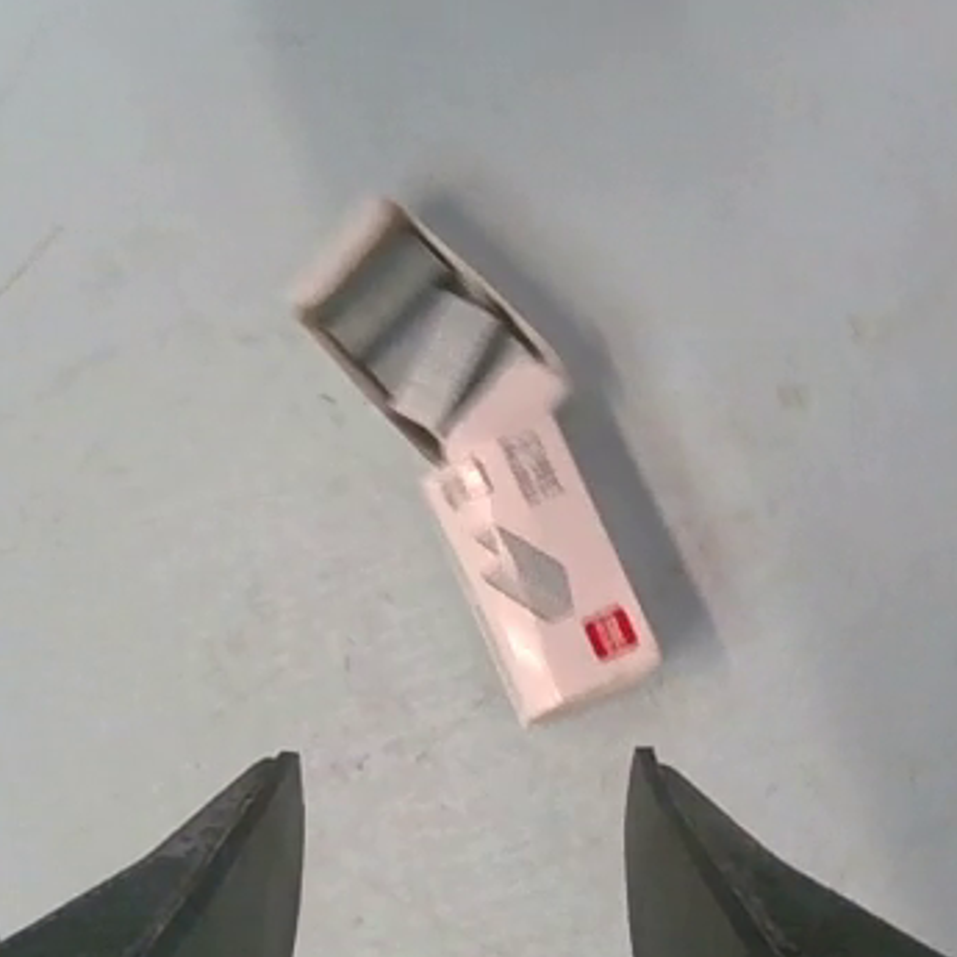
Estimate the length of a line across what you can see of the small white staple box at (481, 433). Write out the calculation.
Real span ≈ 10.9 cm
Opposite edges: (362, 217), (620, 686)
Apparent span = √((620 − 362)² + (686 − 217)²) = 535 px
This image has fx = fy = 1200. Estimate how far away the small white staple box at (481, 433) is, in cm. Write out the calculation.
Distance from the camera = focal length × real span ÷ apparent span = 1200 × 10.9 ÷ 535 = 24.4 cm
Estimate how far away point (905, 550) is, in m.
0.23
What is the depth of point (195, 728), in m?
0.28
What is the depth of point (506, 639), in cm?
23.2
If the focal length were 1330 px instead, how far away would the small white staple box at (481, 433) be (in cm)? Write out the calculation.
Distance from the camera = focal length × real span ÷ apparent span = 1330 × 10.9 ÷ 535 = 27.1 cm
